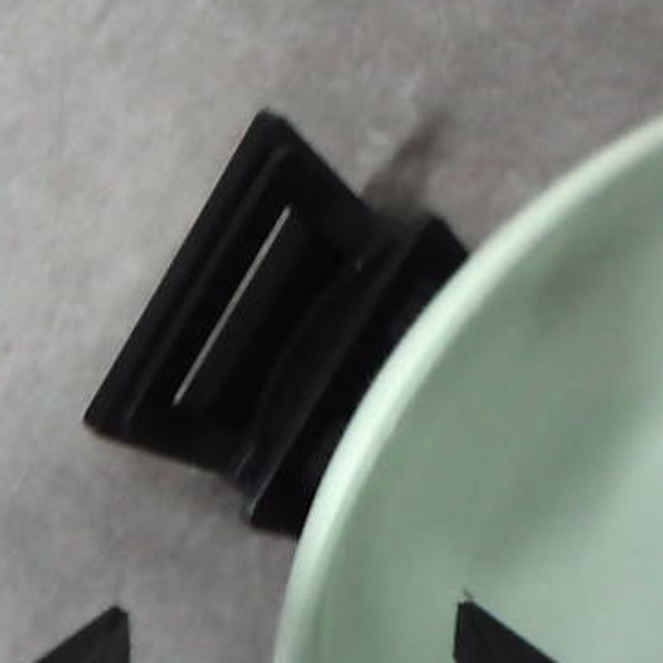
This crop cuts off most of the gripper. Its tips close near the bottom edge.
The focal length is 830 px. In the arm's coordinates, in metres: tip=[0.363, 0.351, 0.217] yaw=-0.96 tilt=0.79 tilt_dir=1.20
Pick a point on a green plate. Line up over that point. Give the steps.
Green plate: at (604, 455)
Spot straight below the gripper: (304, 634)
Gap right in the picture: about 0.035 m
Gap up in the picture: about 0.040 m
Picture right, in the arm's axes = (cos(yaw), sin(yaw)) = (cos(-0.96), sin(-0.96)) = (0.574, -0.819)
Picture up, in the arm's axes = (-sin(yaw), cos(yaw)) = (0.819, 0.574)
Move = gap right * picture right + gap up * picture up = 0.035 * (0.574, -0.819) + 0.040 * (0.819, 0.574) = (0.053, -0.006) m
Target = tip + move = (0.363, 0.351) + (0.053, -0.006) = (0.416, 0.345) m
Length of the move = sqrt(0.053^2 + (-0.006)^2) = 0.053 m
Lined up already (within 0.02 m)? 0.053 >= 0.02, so no
